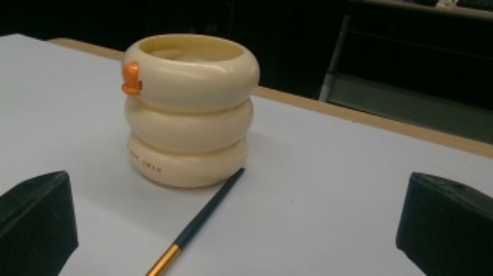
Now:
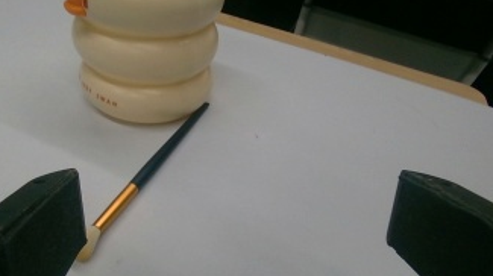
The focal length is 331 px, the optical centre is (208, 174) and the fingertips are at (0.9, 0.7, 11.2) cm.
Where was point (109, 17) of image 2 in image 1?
[159, 96]
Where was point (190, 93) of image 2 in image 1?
[227, 159]
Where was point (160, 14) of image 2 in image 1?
[203, 93]
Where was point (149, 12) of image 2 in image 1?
[194, 92]
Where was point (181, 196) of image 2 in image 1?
[221, 257]
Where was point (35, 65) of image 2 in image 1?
[88, 135]
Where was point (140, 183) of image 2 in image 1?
[182, 244]
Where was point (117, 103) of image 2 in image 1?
[161, 169]
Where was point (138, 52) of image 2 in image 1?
[182, 124]
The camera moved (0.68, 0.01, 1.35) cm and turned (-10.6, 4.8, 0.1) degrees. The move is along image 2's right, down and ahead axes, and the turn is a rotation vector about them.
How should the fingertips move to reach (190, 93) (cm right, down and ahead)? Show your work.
Same point in image 1: (227, 159)
Lens distortion: small
With the camera's turn undone = (227, 159) rotated by (10.6, -4.8, -0.1) degrees = (199, 96)
Parallax in x = 199 − 190 = 9 px, too small to triangulate
Depth ≈ 23.3 cm
Right of the camera = (x − centre x) × depth / focal length = (190 − 208) × 23.3 / 331 = -1.3 cm
Down from the camera = (y − centre y) × depth / focal length = (93 − 174) × 23.3 / 331 = -5.7 cm
From the fingertips = (right, down, depth) − fingertips = (-1.3, -5.7, 23.3) − (0.9, 0.7, 11.2) = (-2.2, -6.4, 12.1) cm
Would the fingertips close on that exact spot? no
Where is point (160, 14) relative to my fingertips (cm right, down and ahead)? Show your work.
Same point in image 1: (203, 93)
Lens distortion: small
With the camera's turn undone = (203, 93) rotated by (10.6, -4.8, -0.1) degrees = (174, 24)
Parallax in x = 174 − 160 = 14 px
Pixels from centre = 174 − 208 = -34 px
Depth = (focal length × move right − pixels from centre × move ahead) / parallax = (331 × 0.68 − (-34) × 1.35) / 14 = (225.08 − (-45.9)) / 14 = 270.98 / 14 = 19.4 cm
Right of the camera = (x − centre x) × depth / focal length = (160 − 208) × 19.4 / 331 = -2.8 cm
Down from the camera = (y − centre y) × depth / focal length = (14 − 174) × 19.4 / 331 = -9.4 cm
From the fingertips = (right, down, depth) − fingertips = (-2.8, -9.4, 19.4) − (0.9, 0.7, 11.2) = (-3.7, -10.1, 8.2) cm
Would the fingertips close on that exact spot? no
